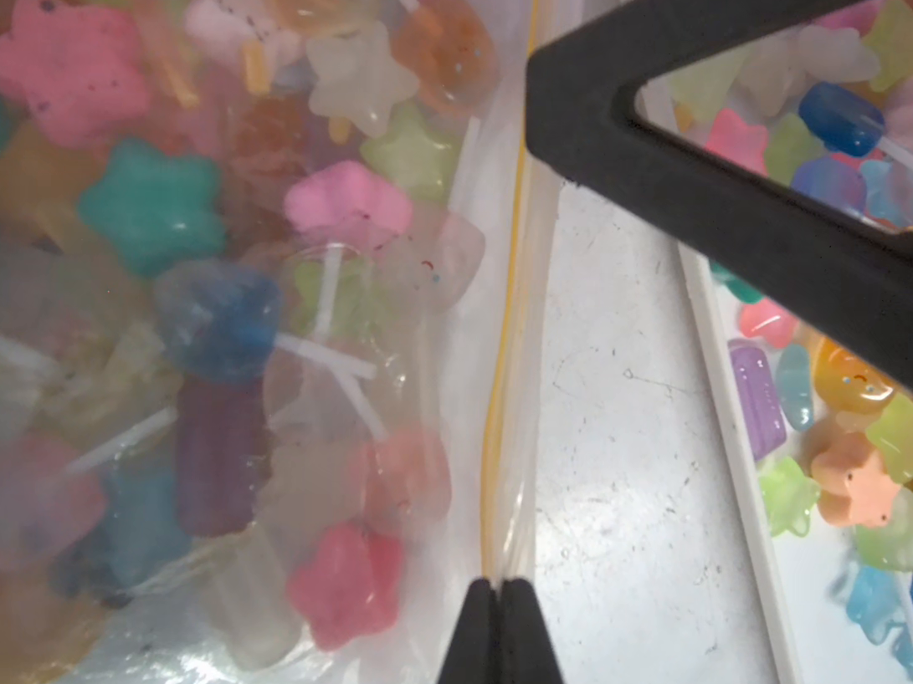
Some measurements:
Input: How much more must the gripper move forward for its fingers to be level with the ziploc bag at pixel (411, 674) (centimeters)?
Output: 1.6
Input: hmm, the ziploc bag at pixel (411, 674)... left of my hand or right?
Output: left
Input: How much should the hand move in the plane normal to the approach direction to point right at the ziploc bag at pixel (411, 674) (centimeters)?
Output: left 2.2, down 4.4
